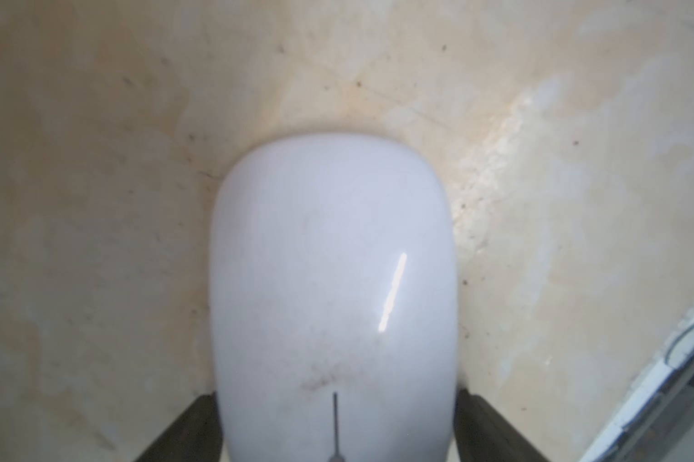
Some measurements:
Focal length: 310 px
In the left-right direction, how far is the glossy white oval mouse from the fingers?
3 millimeters to the right

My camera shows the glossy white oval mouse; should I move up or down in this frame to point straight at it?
up

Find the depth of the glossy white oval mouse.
roughly 70 millimeters

